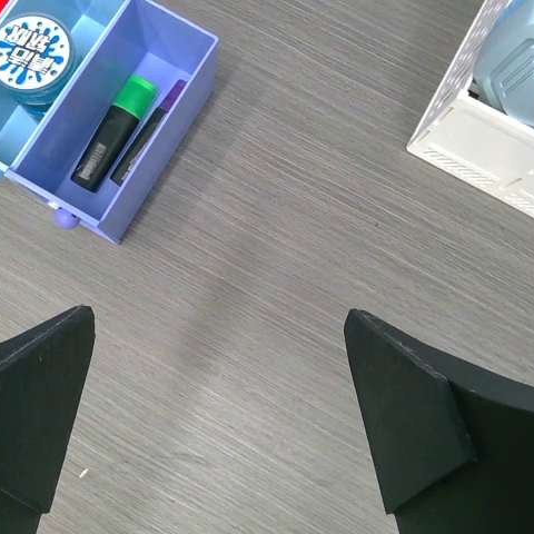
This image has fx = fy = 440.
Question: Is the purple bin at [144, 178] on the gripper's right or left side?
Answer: left

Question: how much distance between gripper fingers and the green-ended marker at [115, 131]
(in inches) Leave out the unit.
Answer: 10.5

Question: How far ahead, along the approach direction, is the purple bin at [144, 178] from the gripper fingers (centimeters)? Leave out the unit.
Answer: 18.4

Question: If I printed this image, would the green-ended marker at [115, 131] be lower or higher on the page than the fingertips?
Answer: higher

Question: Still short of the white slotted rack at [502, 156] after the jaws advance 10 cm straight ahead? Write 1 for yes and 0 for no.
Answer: 1

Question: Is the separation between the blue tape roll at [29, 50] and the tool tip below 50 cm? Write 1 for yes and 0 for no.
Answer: 1

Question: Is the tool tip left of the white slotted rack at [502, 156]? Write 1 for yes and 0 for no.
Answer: 1

